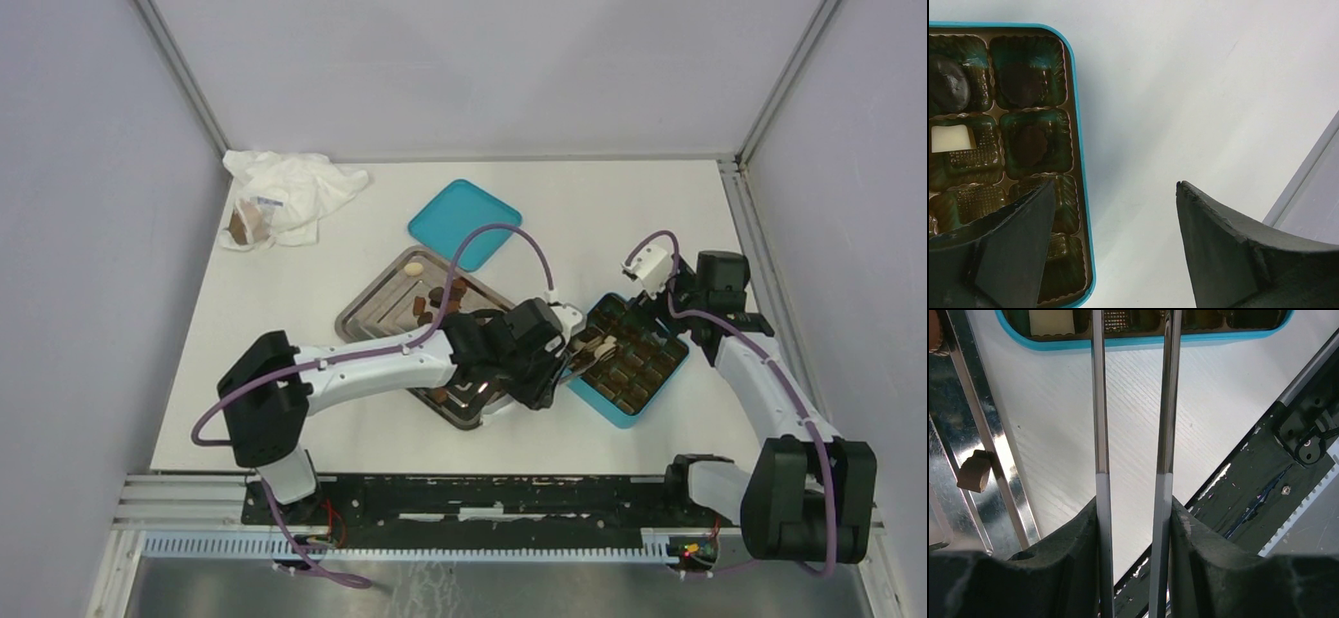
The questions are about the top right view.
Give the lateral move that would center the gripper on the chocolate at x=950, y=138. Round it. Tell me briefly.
10 centimeters left, approximately.
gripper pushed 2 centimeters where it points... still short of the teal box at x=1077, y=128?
yes
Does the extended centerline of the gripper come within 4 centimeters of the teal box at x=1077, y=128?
yes
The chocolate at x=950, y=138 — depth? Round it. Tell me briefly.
Estimated at 16 centimeters.
